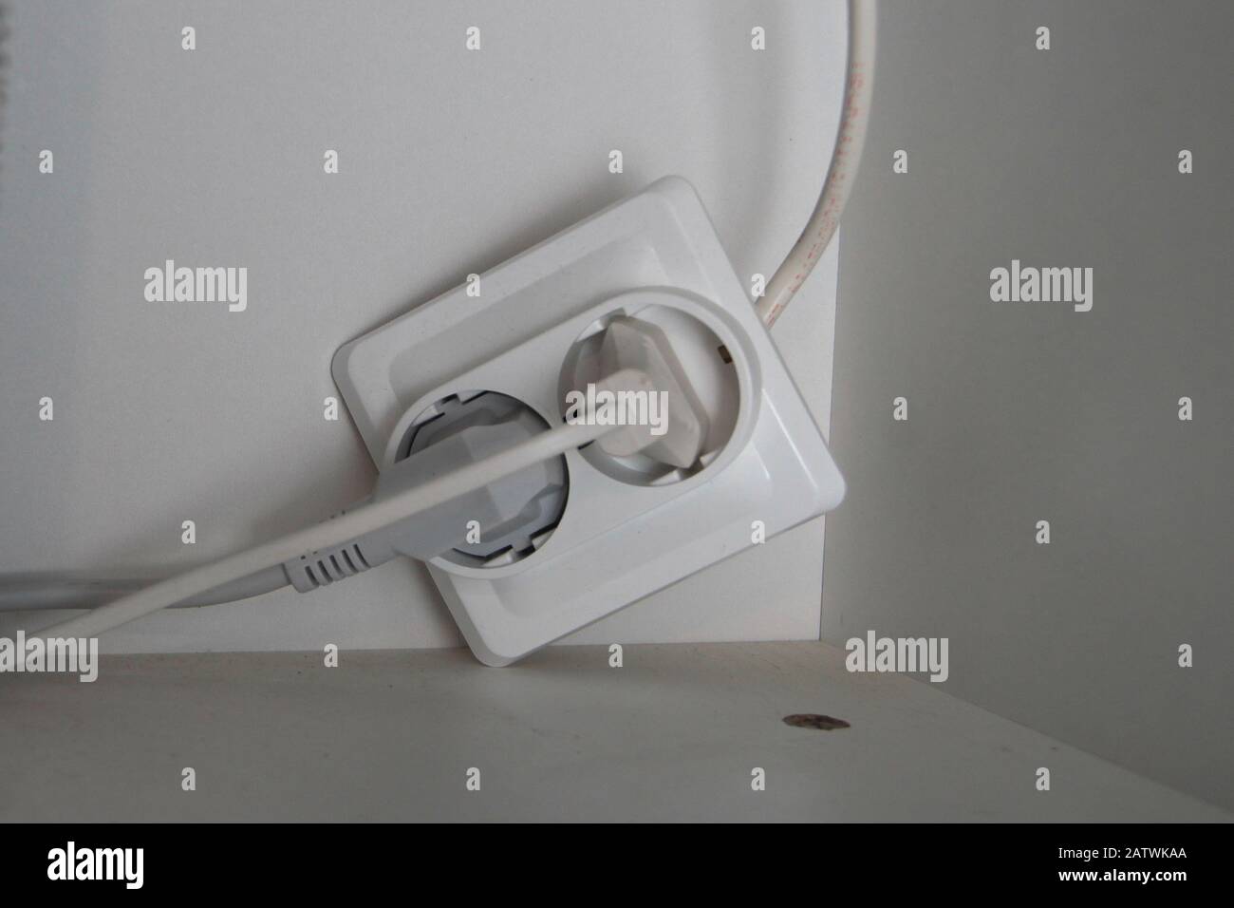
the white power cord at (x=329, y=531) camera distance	13.3 inches
